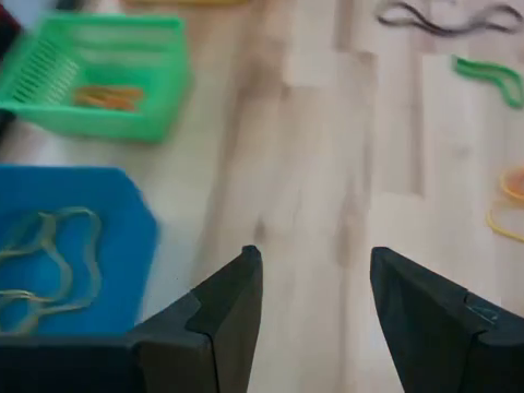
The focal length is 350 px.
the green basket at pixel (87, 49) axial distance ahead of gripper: 0.296 metres
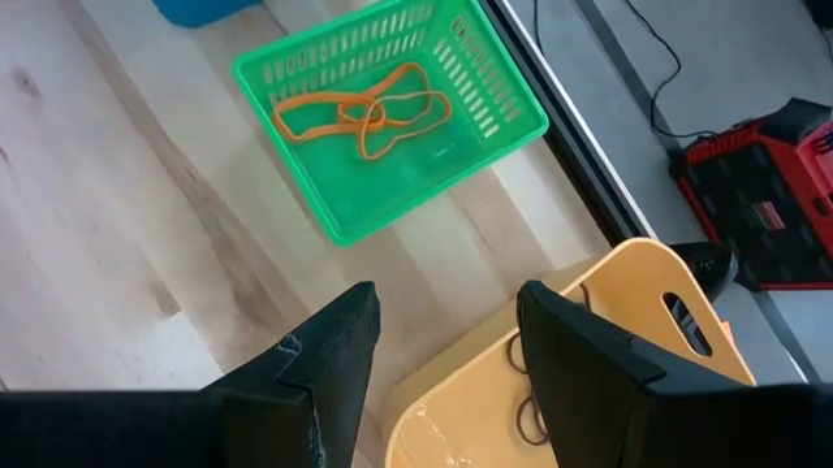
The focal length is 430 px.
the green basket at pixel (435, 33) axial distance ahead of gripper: 0.222 metres
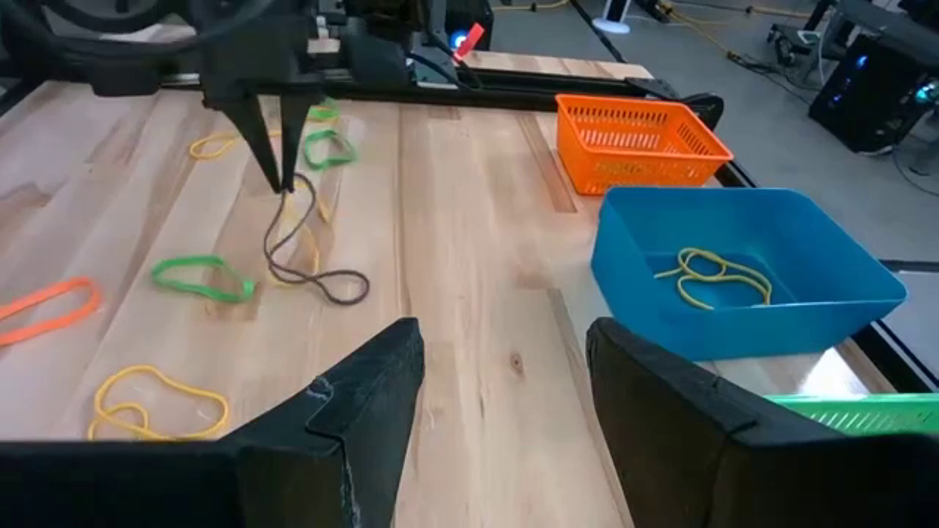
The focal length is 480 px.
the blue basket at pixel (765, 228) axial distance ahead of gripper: 0.302 metres
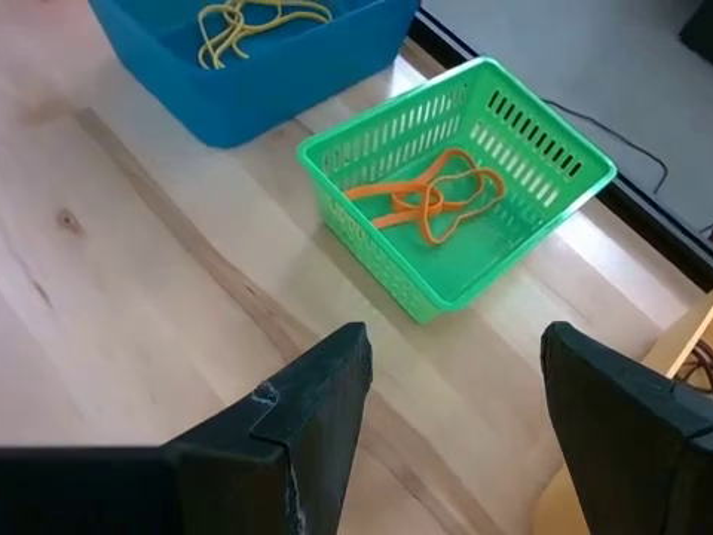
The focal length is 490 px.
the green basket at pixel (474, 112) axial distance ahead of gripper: 0.242 metres
